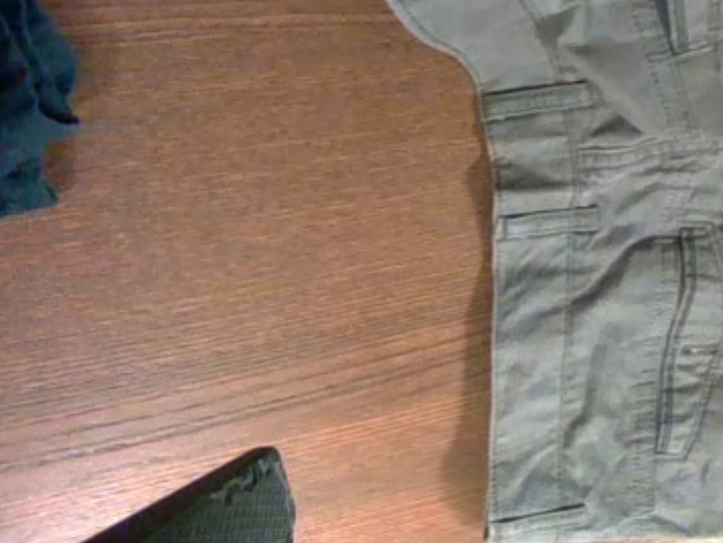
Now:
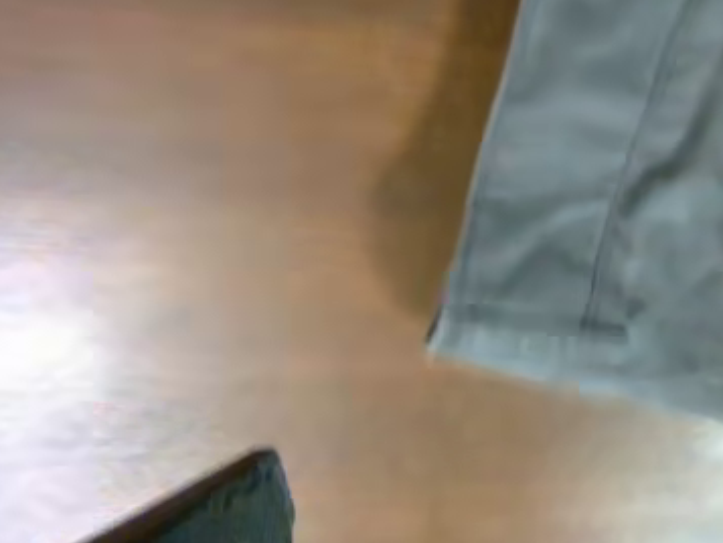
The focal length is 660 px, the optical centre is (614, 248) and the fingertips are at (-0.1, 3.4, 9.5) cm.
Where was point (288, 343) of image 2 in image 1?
out of view
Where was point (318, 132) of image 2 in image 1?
[409, 452]
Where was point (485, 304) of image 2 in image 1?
[509, 513]
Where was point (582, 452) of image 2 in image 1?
out of view
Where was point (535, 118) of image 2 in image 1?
[511, 419]
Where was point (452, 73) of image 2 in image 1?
[467, 410]
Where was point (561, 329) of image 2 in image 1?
[551, 513]
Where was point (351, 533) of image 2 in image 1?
out of view
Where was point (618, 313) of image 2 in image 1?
[577, 497]
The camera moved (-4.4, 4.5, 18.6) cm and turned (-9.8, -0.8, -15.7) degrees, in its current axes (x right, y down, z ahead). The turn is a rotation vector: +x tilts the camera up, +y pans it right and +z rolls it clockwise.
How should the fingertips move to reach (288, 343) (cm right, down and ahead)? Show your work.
Match in image 1: out of view, so can't triangulate
Estimated depth ≈ 18.6 cm
Right of the camera = (x − centre x) × depth ÷ focal length = (288 − 614) × 18.6 ÷ 660 = -9.2 cm
Down from the camera = (y − centre y) × depth ÷ focal length = (343 − 248) × 18.6 ÷ 660 = 2.7 cm
Offset = (right, down, depth) − fingertips = (-9.2, 2.7, 18.6) − (-0.1, 3.4, 9.5) = (-9.1, -0.7, 9.1) cm
Would the fingertips close on that exact spot? no
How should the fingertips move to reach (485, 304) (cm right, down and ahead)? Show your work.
Match in image 1: (509, 513)
Lens distortion: small
Without the rotation = (509, 513) rotated by (9.8, 0.8, 15.7) degrees = (474, 356)
Parallax in y = 356 − 304 = 52 px
Pixels from centre = 356 − 248 = 108 px
Depth = (focal length × move down − pixels from centre × move ahead) ÷ parallax = (660 × 4.5 − 108 × 18.6) ÷ 52 = (2970 − 2008.8) ÷ 52 = 961.2 ÷ 52 = 18.5 cm
Right of the camera = (x − centre x) × depth ÷ focal length = (485 − 614) × 18.5 ÷ 660 = -3.6 cm
Down from the camera = (y − centre y) × depth ÷ focal length = (304 − 248) × 18.5 ÷ 660 = 1.6 cm
Offset = (right, down, depth) − fingertips = (-3.6, 1.6, 18.5) − (-0.1, 3.4, 9.5) = (-3.5, -1.8, 9.0) cm
Would the fingertips close on that exact spot? no
